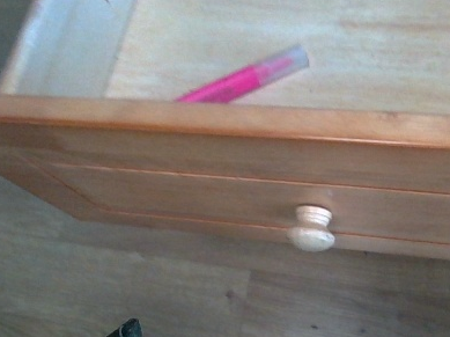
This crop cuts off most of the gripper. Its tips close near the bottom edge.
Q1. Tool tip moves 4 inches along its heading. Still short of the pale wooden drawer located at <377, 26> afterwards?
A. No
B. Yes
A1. B.

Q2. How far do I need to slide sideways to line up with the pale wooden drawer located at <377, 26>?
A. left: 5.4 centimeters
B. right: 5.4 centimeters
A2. B.

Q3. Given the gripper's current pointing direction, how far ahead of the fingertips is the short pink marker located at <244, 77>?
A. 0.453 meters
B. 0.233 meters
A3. B.

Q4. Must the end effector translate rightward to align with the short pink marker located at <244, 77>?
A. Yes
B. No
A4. B.

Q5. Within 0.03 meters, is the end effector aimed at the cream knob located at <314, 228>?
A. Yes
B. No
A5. B.

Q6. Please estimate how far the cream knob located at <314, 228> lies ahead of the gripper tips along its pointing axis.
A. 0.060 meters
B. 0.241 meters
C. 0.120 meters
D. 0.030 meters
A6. C.

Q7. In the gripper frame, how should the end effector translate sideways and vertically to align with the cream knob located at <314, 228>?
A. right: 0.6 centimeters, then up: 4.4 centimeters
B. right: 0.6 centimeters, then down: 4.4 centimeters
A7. B.

